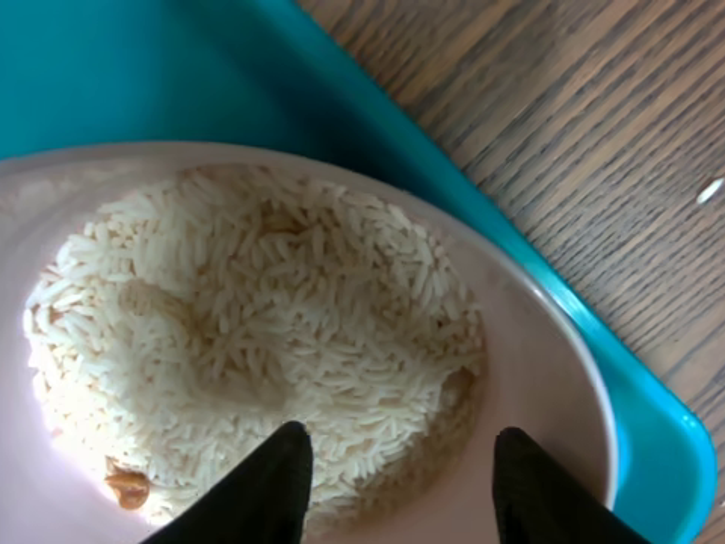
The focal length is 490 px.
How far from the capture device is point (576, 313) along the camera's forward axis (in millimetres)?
98

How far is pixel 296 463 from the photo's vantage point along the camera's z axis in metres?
0.084

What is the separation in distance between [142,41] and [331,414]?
84 millimetres

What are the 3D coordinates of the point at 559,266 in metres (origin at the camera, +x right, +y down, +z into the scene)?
(0.046, -0.001, 0.111)

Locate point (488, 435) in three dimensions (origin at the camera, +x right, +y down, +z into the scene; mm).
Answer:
(29, 38, 111)

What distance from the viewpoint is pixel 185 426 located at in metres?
0.116

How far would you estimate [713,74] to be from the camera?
0.301ft

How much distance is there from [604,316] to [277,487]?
8.7 centimetres

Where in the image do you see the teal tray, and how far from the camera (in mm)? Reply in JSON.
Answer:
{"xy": [56, 62], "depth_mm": 92}

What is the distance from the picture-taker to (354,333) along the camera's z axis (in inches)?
4.25

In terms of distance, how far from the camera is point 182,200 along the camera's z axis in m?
0.099

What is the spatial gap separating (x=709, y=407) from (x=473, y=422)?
0.073m

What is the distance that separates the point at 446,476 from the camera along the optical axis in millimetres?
118

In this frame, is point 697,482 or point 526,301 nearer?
point 526,301

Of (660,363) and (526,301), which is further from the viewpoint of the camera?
(660,363)

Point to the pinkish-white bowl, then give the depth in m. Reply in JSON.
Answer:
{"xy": [561, 363], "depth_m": 0.090}

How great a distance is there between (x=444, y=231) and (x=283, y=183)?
0.033 m

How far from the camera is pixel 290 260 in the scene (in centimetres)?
10.3
